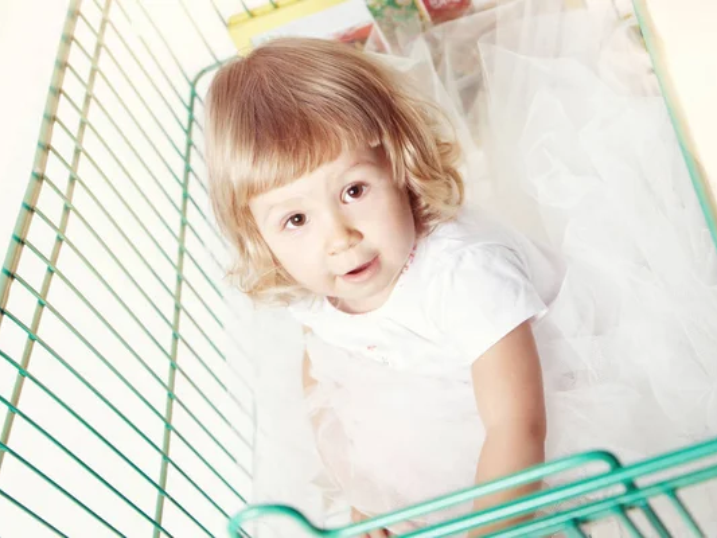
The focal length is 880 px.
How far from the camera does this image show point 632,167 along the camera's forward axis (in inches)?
43.1

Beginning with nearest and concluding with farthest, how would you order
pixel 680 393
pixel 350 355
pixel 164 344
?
pixel 680 393, pixel 350 355, pixel 164 344

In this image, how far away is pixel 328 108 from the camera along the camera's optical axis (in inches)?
34.8

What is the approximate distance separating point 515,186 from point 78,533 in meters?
0.86

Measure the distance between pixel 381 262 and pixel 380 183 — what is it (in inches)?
3.3

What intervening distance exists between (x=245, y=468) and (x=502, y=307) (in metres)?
0.51

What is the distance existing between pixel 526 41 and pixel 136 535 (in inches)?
38.5

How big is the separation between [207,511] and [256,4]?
98 cm

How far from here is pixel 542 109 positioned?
1.19 meters

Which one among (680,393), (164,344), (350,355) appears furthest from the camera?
(164,344)

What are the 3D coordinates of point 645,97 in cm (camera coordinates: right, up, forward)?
(37, 22, 114)

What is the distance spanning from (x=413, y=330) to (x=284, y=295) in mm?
178

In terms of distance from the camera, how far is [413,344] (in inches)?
41.8

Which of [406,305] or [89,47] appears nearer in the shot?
[406,305]

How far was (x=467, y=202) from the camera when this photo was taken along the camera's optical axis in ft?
3.88

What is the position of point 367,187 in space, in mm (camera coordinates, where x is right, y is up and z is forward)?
(10, 82, 891)

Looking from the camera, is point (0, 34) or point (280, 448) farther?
point (0, 34)

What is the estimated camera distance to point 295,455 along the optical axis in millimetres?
1231

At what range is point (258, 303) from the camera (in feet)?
3.89

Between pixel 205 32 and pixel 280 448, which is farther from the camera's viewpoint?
pixel 205 32

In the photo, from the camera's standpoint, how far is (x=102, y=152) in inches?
66.4

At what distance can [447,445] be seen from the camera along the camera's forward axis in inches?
42.6

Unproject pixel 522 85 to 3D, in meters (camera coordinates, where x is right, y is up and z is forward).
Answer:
(0.23, 0.26, 1.25)
